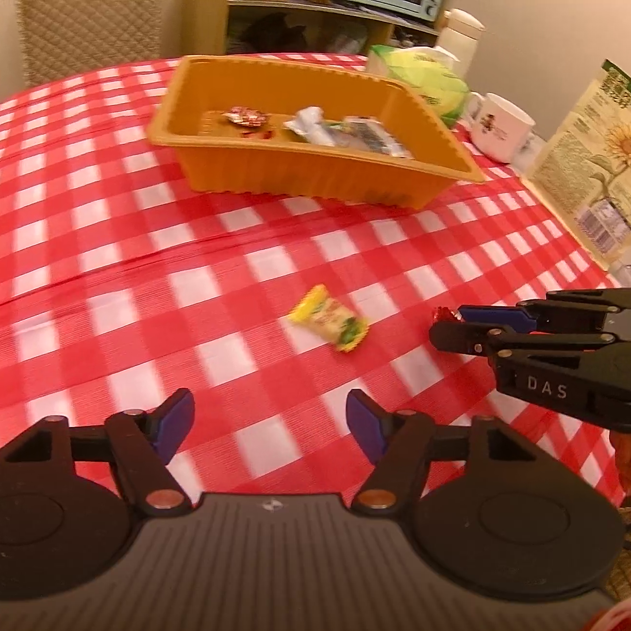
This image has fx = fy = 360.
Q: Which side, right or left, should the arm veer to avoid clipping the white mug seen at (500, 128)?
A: left
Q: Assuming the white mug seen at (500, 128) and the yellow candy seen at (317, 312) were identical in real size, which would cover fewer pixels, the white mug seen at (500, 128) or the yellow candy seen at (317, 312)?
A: the white mug
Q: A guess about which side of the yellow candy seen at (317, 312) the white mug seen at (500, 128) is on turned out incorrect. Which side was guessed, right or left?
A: left
